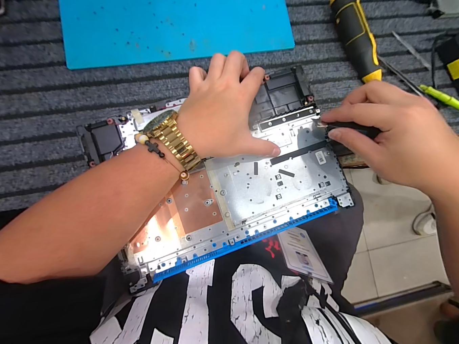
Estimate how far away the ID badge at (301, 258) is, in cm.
39.0
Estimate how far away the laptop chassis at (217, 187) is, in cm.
28.8
